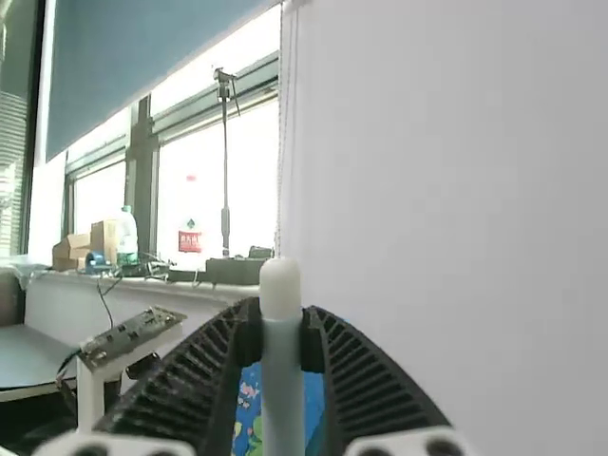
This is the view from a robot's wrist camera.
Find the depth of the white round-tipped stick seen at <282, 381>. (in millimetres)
Depth: 126 millimetres.

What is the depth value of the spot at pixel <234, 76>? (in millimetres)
Somewhere near 1104 millimetres.

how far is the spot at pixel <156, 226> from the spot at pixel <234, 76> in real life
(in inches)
Straight line: 21.1 inches.

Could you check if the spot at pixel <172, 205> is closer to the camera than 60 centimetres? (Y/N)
N

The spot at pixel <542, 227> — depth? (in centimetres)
Depth: 45.3 centimetres.

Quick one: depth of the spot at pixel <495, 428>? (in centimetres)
Roughly 46.5 centimetres.

